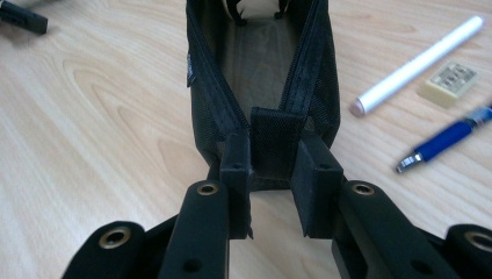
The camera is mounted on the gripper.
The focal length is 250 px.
Q1. The small pale eraser at (449, 83) — real length?
1. 34 millimetres
2. 21 millimetres
A1. 1

Q2. What's the small pale eraser at (449, 83)'s width?
1. 37 millimetres
2. 23 millimetres
A2. 2

Q3. What's the distance from my viewpoint to the white pen at (375, 95)?
1. 329 millimetres
2. 176 millimetres
A3. 2

Q4. How far does the blue pen at (455, 133) sit from the white pen at (375, 95)?
1. 89 millimetres
2. 51 millimetres
A4. 2

